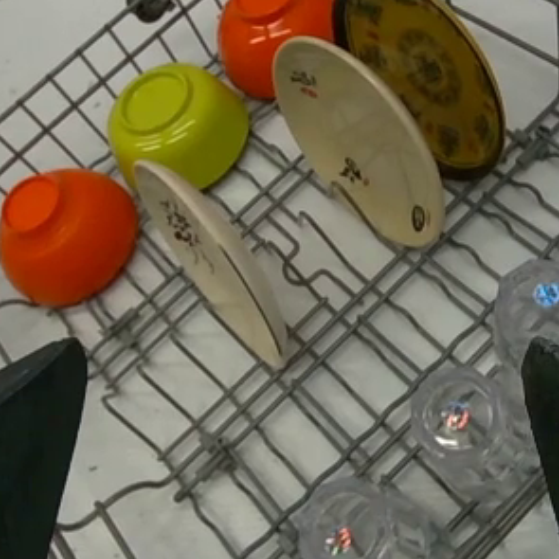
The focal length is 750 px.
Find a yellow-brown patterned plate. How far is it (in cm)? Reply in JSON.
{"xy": [389, 19], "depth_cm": 46.8}
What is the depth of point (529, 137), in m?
0.505
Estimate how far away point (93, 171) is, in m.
0.572
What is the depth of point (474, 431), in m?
0.359
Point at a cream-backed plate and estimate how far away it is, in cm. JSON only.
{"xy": [359, 139], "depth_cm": 48.7}
